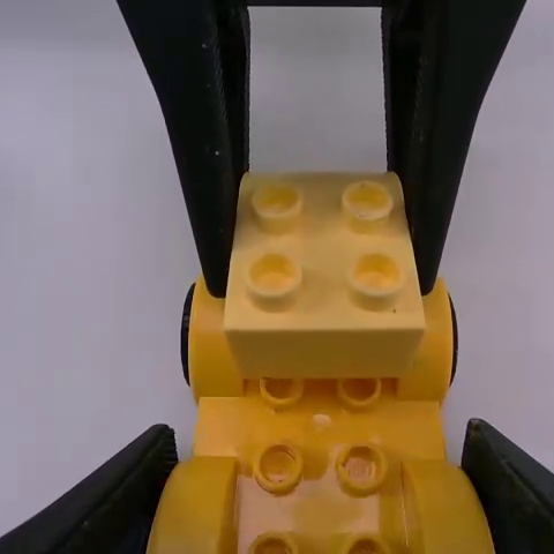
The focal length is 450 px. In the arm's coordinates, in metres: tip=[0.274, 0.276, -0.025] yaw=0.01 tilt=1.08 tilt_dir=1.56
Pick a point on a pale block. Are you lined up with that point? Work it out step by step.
Pale block: pixel (324, 260)
Going straight down, the gripper lands at: (317, 448)
Offset right in the picture: about 0.000 m
Offset up in the picture: about 0.020 m
Picture right, in the arm's axes = (cos(yaw), sin(yaw)) = (cos(0.01), sin(0.01)) = (1.000, 0.010)
Picture up, in the arm's axes = (-sin(yaw), cos(yaw)) = (-0.010, 1.000)
Move = offset right * picture right + offset up * picture up = 0.000 * (1.000, 0.010) + 0.020 * (-0.010, 1.000) = (0.000, 0.020) m
Target = tip + move = (0.274, 0.276) + (0.000, 0.020) = (0.274, 0.296) m
Length of the move = sqrt(0.000^2 + 0.020^2) = 0.02000 m
Lined up (within 0.02 m)? 0.02000 >= 0.02, so no
